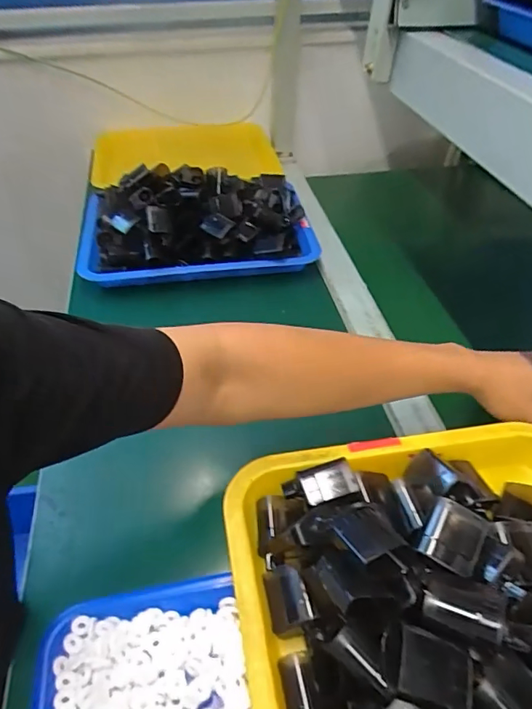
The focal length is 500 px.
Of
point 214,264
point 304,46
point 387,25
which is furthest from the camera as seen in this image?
point 304,46

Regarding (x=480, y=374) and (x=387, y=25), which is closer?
(x=480, y=374)

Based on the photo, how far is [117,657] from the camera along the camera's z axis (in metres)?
0.345

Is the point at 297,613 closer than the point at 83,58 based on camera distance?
Yes

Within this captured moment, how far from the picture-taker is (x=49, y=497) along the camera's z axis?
1.523 feet

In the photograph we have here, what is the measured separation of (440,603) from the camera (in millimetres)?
287

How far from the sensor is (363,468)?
1.349 ft

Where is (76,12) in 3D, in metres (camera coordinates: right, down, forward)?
(-0.321, -0.580, 0.842)

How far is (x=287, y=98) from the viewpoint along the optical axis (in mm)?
1100

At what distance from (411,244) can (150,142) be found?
68.2 centimetres

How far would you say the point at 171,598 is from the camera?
36.5 cm

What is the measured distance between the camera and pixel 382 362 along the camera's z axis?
16.30 inches

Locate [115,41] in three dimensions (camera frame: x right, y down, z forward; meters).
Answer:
(-0.266, -0.553, 0.876)

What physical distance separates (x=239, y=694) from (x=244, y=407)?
0.193m

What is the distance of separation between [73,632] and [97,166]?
916 mm

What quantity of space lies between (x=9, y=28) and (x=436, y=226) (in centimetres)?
96.8

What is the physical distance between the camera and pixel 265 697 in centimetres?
28.5

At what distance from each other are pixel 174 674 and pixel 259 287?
1.599ft

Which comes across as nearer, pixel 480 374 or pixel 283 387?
pixel 283 387

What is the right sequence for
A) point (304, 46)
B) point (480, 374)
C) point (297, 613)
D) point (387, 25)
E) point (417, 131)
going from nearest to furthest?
point (297, 613), point (480, 374), point (387, 25), point (304, 46), point (417, 131)

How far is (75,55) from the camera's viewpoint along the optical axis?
875 mm

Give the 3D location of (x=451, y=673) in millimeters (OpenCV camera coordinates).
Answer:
(97, 168, 261)

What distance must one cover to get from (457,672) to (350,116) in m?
1.140
